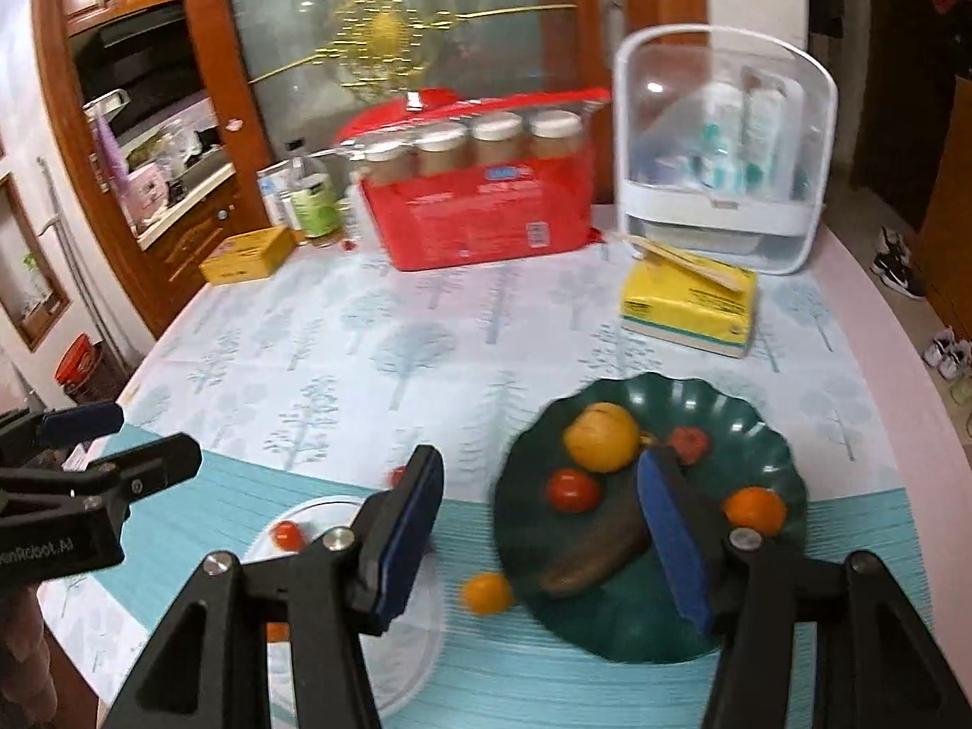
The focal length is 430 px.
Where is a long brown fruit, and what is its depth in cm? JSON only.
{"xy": [596, 562], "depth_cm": 24.9}
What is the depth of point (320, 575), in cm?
6.3
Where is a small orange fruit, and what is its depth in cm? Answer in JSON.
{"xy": [755, 509], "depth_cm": 25.0}
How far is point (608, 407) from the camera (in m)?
0.319
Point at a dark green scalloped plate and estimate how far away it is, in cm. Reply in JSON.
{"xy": [763, 433], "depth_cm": 31.5}
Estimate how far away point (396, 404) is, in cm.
40.8
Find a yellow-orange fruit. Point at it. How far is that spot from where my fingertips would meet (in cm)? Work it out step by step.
Where the fingertips would meet: at (543, 460), depth ~ 12.9 cm
Yellow-orange fruit: at (601, 438), depth ~ 30.5 cm
Ahead = object depth - fingertip depth = 30.5 - 12.9 = 17.6 cm
Right of the fingertips ~ 4.3 cm
Down from the fingertips ~ 3.4 cm
Straight-line distance = sqrt(ahead**2 + right**2 + down**2) = sqrt(17.6**2 + 4.3**2 + 3.4**2) = 18.4 cm
